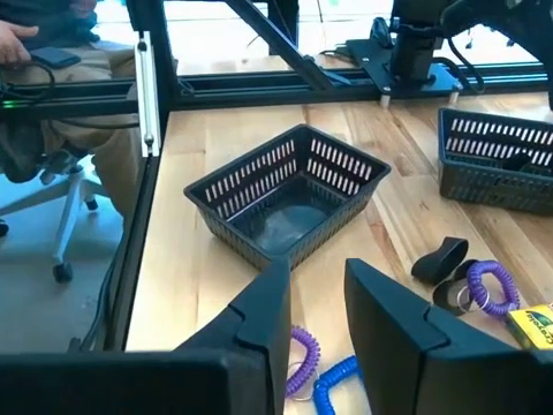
Query: Starting at the gripper's fingertips, how far do you go along each camera axis (x forward, y right, z down) to get to the small blue coil? Answer in cm as x, y, z.
Result: (14.3, 2.6, 9.2)
